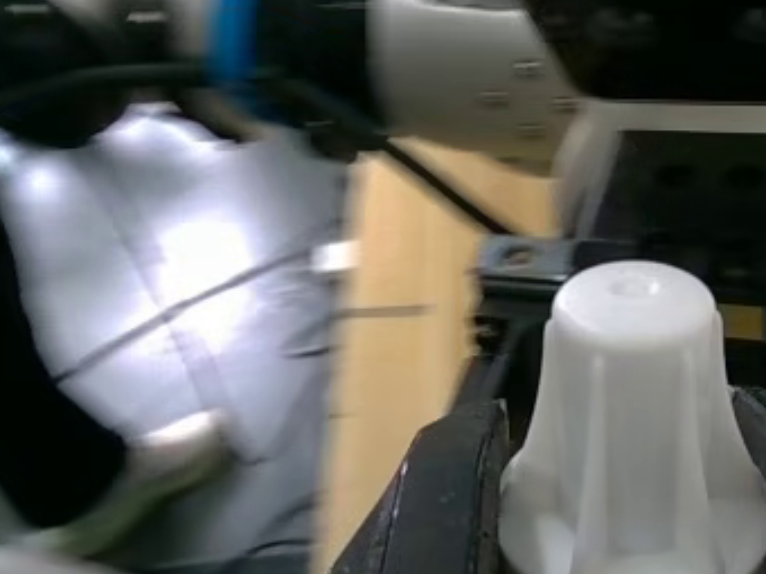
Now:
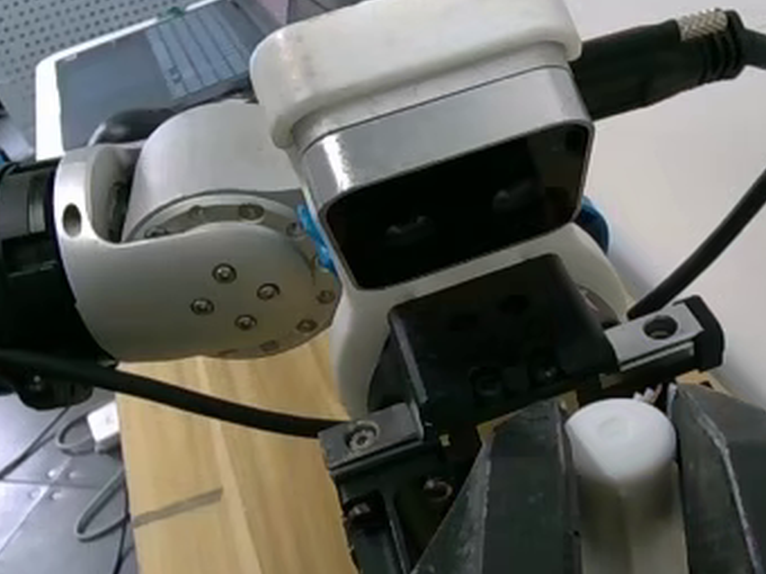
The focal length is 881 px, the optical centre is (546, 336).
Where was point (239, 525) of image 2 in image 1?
[437, 345]
